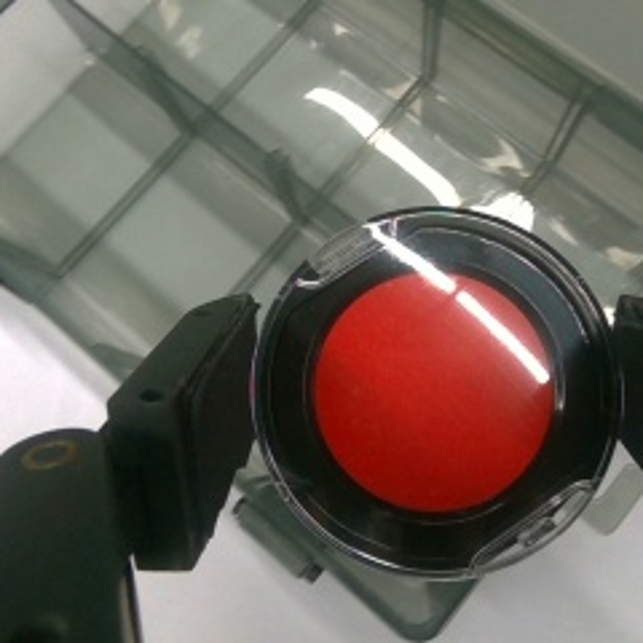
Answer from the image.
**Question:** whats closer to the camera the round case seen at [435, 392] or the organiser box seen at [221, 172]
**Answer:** round case

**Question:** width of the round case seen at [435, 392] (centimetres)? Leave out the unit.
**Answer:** 5.4

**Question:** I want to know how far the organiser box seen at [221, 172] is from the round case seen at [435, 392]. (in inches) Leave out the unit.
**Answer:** 5.1

